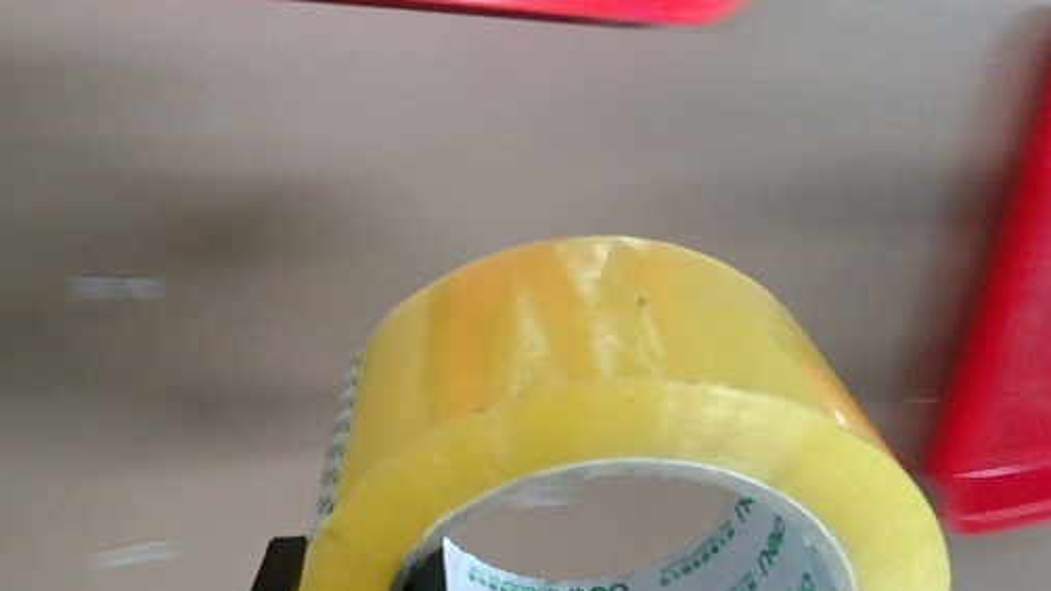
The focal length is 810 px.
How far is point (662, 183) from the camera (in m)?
0.402
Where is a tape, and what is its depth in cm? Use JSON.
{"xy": [589, 357], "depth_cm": 11.8}
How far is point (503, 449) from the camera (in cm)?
11.8
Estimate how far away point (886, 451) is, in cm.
11.8
